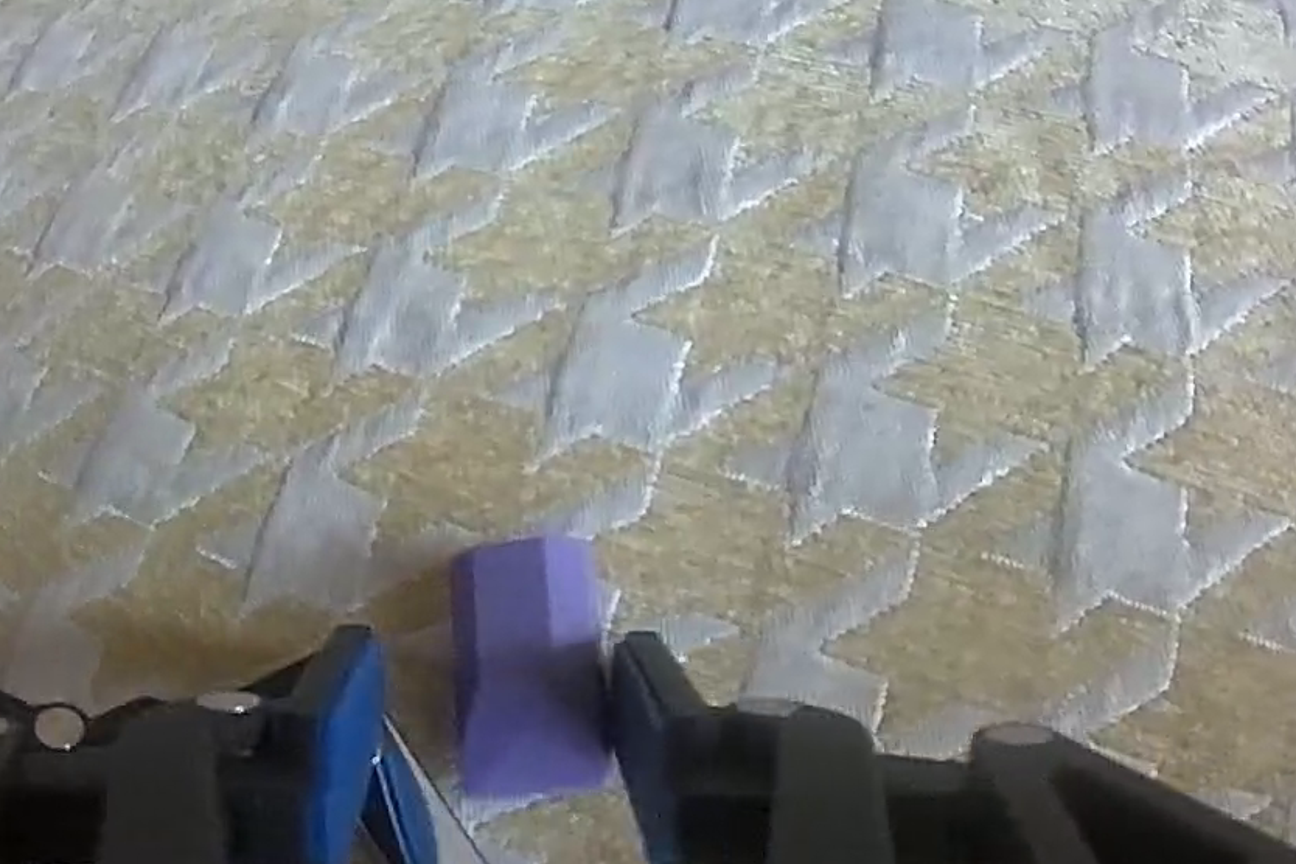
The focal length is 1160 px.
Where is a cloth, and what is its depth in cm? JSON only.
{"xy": [681, 27], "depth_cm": 23.2}
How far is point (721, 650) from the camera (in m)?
0.171
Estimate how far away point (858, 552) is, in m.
0.172
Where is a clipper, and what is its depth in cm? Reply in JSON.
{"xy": [448, 858], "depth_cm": 15.8}
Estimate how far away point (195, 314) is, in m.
0.229
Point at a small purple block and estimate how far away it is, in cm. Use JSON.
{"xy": [526, 679], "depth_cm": 14.5}
